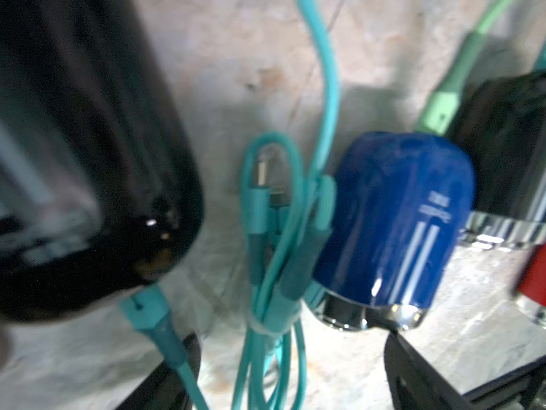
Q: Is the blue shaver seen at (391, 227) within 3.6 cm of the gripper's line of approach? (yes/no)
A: No.
